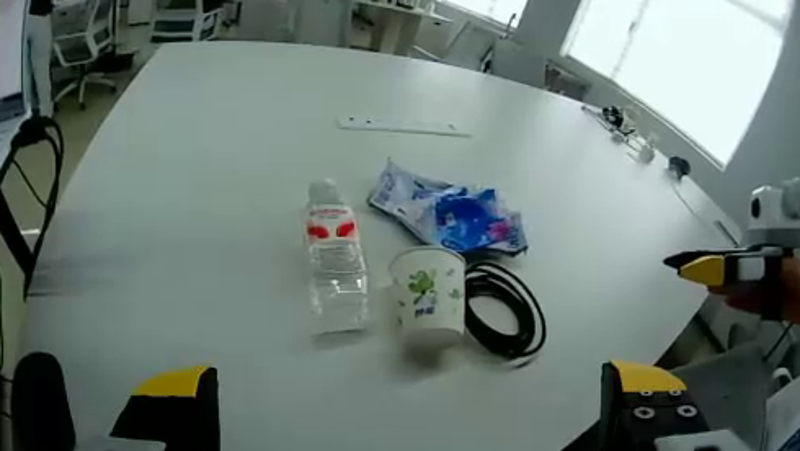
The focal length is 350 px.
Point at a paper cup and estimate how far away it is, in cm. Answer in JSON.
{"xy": [426, 275], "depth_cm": 29.6}
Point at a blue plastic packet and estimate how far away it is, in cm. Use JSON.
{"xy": [459, 218], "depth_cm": 43.0}
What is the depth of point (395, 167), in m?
0.486
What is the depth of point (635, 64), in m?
2.072
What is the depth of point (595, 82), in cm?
238.6
